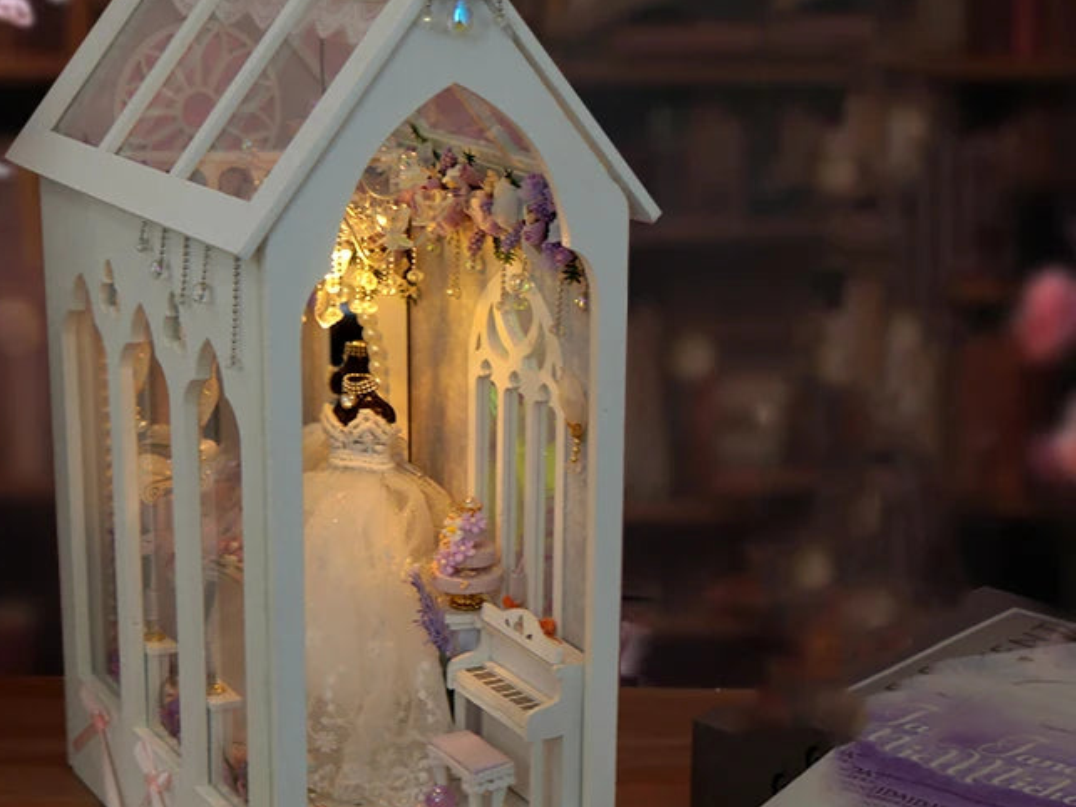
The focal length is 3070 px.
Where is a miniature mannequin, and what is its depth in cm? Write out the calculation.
Pixel: (368, 608)
Edge pixels: (362, 374), (375, 802)
Span in pixels = √((375 - 362)² + (802 - 374)²) = 428 px
Actual span ≈ 11.3 cm
Depth = focal length · actual span / span in pixels = 3070 · 11.3 / 428 = 81.1 cm
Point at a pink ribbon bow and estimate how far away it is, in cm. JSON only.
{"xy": [158, 806], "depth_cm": 78.8}
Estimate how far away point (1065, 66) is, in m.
0.949
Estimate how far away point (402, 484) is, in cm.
82.8
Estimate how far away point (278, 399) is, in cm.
69.7
